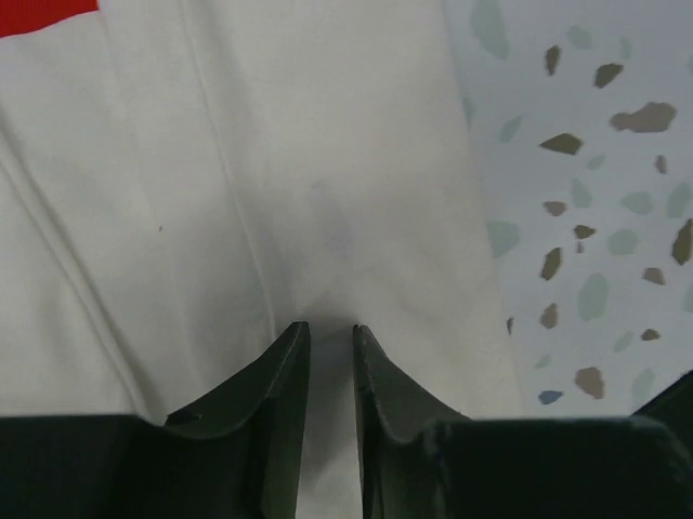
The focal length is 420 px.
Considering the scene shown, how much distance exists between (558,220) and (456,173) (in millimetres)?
50

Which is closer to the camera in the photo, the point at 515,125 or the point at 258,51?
the point at 258,51

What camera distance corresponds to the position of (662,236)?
0.18m

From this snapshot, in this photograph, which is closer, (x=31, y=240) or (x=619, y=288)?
(x=31, y=240)

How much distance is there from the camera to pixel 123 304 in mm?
135

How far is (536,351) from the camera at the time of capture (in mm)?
180

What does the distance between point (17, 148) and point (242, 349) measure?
90 millimetres

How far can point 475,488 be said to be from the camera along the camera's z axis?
1.18 inches

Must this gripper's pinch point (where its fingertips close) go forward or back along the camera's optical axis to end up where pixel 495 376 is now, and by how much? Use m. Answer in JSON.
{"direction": "forward", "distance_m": 0.027}

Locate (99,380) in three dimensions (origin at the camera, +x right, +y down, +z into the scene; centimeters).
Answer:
(-8.3, 3.8, 13.7)

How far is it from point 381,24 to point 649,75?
0.11m

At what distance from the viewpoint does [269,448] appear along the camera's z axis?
6.7 centimetres

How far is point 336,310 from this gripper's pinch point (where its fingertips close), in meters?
0.009

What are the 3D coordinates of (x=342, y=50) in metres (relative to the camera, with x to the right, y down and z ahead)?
(-0.004, -0.069, 0.136)

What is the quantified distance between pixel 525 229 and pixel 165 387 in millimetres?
146

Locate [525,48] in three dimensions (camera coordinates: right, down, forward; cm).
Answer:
(6.2, -7.8, 15.1)

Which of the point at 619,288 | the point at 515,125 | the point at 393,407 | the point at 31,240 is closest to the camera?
the point at 393,407

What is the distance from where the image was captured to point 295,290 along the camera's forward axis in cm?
14.9

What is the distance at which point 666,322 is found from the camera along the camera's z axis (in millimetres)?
194

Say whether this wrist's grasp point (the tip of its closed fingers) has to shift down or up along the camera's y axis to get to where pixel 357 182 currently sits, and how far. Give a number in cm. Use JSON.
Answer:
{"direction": "up", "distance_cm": 5.2}

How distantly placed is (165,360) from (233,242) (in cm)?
4.6

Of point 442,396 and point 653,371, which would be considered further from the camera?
point 653,371

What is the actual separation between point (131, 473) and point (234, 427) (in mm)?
30

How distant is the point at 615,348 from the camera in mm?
190

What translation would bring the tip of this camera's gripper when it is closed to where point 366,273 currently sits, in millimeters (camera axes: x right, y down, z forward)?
(13, -21, 5)

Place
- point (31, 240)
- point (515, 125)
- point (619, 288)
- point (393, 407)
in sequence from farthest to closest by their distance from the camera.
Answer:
1. point (619, 288)
2. point (515, 125)
3. point (31, 240)
4. point (393, 407)

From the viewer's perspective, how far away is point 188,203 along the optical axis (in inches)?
5.28
